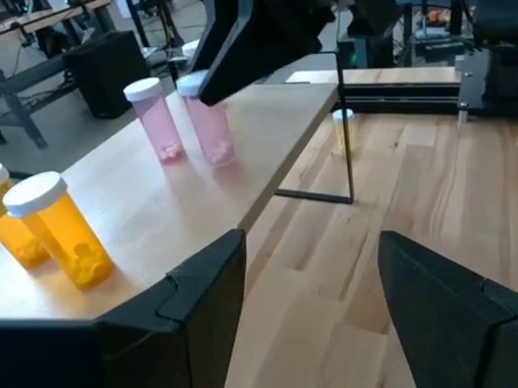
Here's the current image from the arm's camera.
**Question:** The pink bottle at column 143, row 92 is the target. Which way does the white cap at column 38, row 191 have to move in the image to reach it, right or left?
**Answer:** right

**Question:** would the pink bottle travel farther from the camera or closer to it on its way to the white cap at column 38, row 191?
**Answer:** closer

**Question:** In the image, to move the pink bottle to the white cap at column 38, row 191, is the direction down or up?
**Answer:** down

